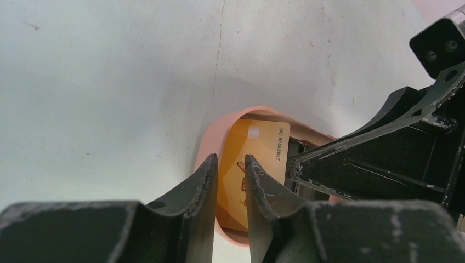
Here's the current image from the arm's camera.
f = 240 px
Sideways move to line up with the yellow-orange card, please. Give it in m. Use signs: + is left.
-0.020
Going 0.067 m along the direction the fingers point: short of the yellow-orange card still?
No
